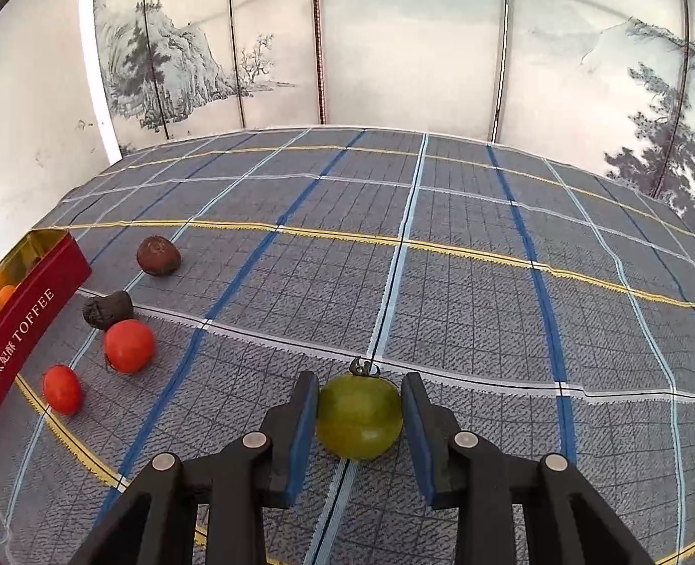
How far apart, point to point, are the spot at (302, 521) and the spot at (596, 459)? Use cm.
14
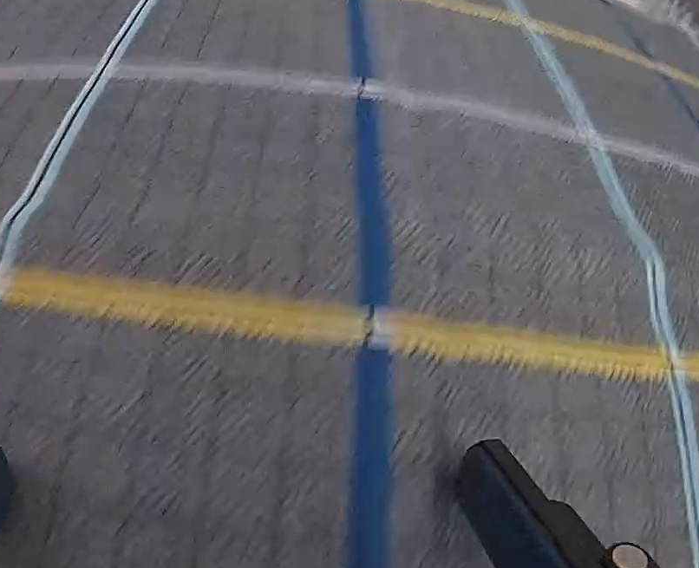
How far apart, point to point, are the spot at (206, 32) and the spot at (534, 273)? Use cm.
17
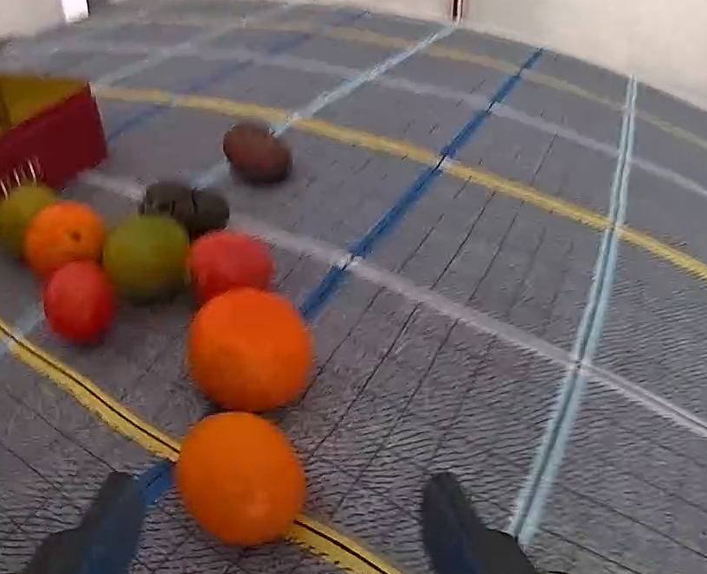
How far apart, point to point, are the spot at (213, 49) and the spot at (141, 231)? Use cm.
35
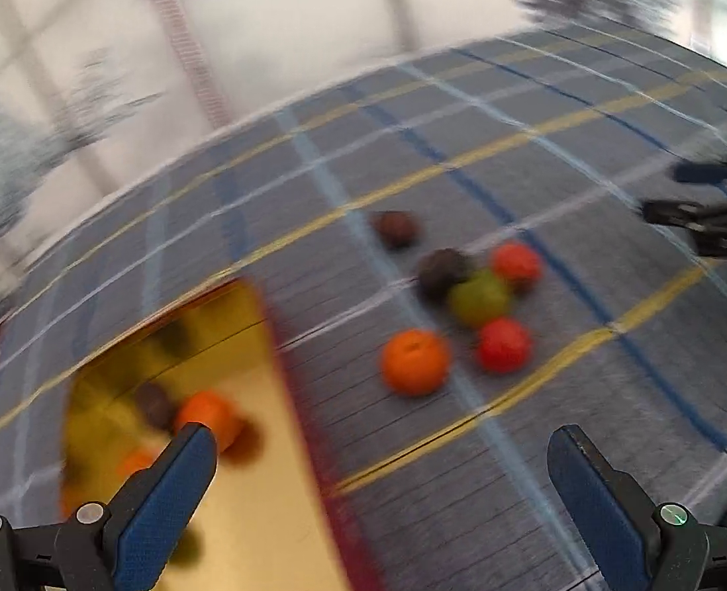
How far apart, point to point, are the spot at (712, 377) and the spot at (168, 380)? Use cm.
38
